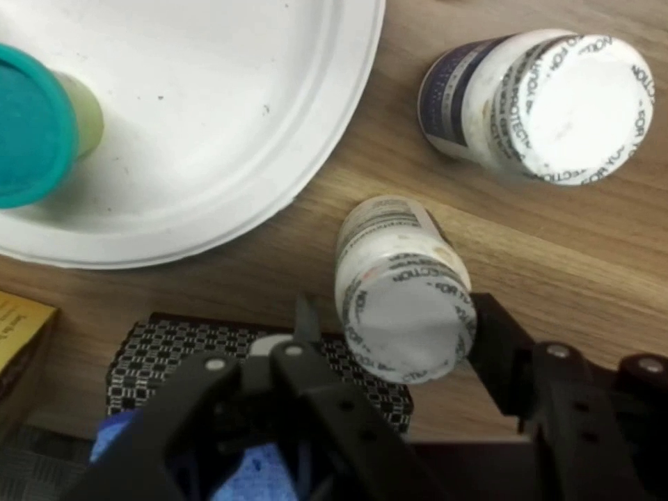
The white bottle seen at (399, 284) lies at roughly 145 mm from the camera.
The tray seen at (195, 125) sits 210 mm from the camera.
The camera sees pixel (67, 415) at a depth of 249 mm.
The range from the camera to pixel (124, 282) is 229 mm.
The nearer to the camera, of pixel (124, 56) and pixel (517, 133), is pixel (517, 133).
Pixel (72, 466) sits 250 mm from the camera.
The scene depth at pixel (101, 141) is 208 mm.
The estimated depth of pixel (367, 33) from the camera is 188 mm.
